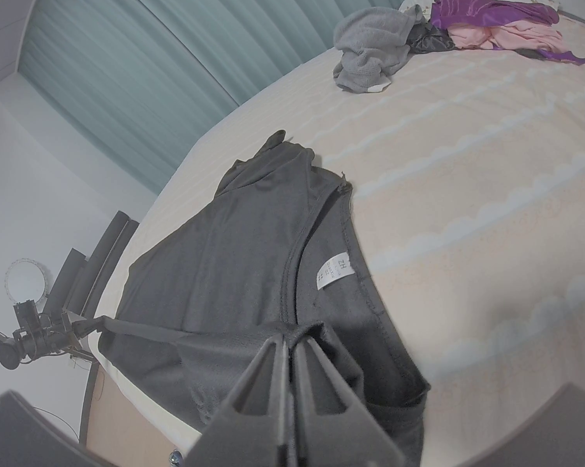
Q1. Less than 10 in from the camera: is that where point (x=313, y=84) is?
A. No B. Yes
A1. A

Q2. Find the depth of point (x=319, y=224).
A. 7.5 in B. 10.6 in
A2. A

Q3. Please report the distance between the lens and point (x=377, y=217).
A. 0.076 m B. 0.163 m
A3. B

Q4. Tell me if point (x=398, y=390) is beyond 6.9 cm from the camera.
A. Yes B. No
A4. A

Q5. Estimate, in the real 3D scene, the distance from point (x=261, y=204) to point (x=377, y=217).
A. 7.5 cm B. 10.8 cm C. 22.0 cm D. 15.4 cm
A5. D

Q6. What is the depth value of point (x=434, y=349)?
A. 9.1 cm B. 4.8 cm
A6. A

